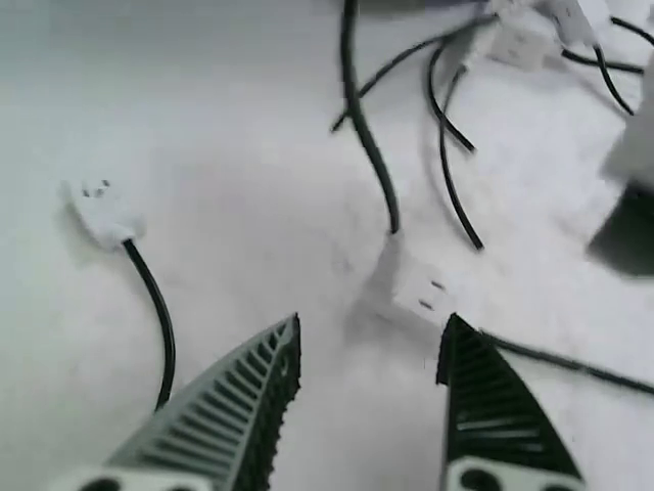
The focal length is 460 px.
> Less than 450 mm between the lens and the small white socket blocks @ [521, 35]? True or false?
True.
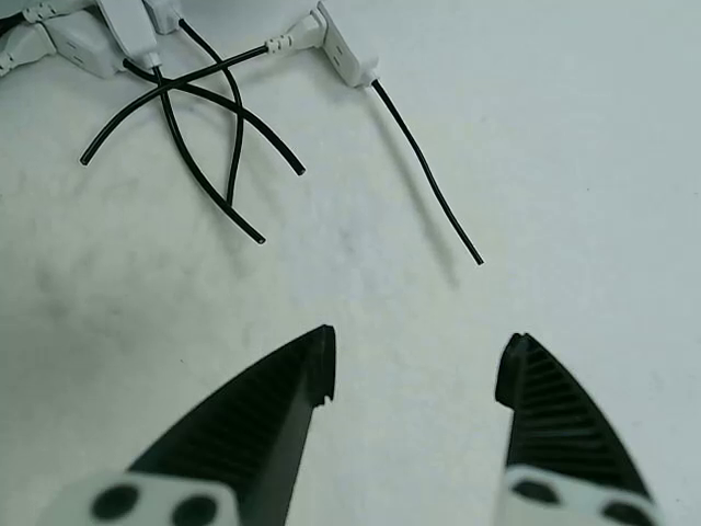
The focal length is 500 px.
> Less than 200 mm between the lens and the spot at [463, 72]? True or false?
False.
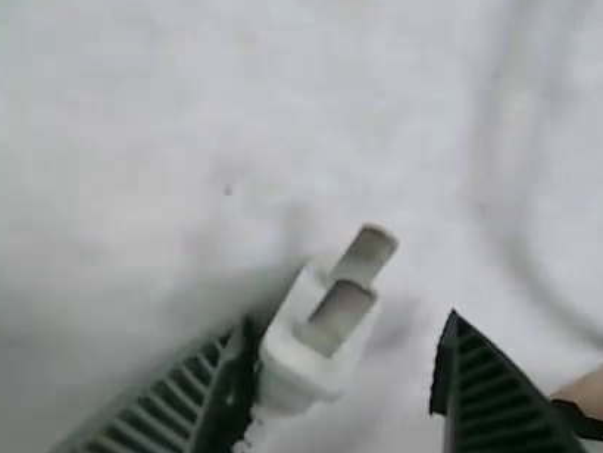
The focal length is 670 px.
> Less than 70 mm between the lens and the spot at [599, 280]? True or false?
False.
